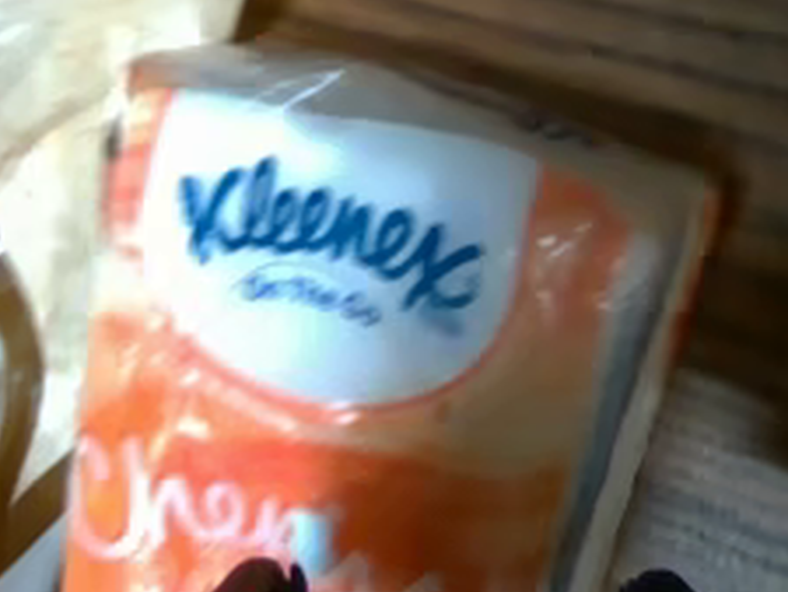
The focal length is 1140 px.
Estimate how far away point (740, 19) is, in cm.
10.3
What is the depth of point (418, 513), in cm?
9.7
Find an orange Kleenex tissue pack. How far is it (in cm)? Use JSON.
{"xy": [397, 271], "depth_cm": 9.1}
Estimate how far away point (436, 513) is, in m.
0.097
